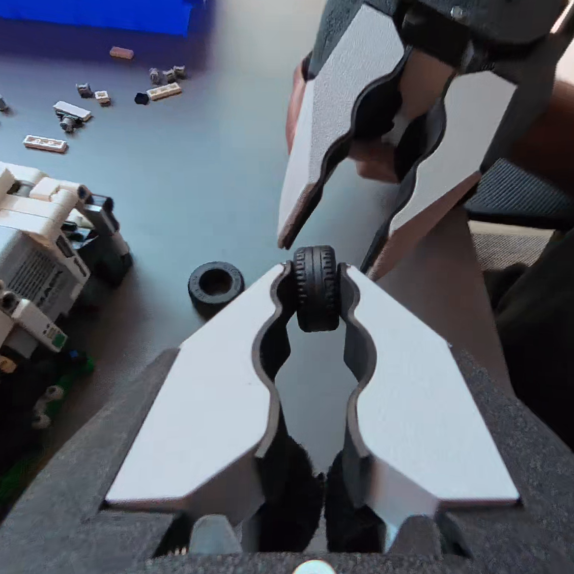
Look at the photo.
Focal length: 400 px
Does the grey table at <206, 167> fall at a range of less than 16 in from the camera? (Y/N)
Y.
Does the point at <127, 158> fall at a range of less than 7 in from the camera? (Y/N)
N.
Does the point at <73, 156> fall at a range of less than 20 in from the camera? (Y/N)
Y.
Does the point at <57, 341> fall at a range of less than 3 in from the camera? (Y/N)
N.
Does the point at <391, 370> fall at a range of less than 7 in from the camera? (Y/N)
Y.
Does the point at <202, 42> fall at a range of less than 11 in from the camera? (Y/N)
N.
